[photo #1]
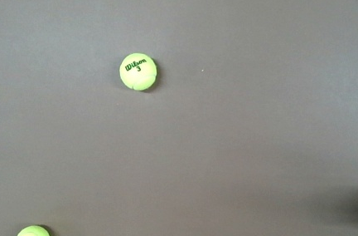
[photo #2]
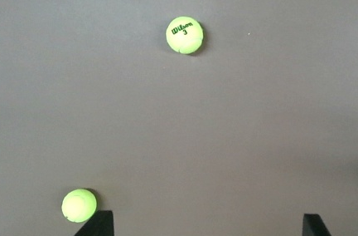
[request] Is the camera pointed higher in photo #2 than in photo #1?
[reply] no
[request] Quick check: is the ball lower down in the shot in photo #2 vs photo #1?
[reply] no
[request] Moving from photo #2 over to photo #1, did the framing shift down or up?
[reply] up
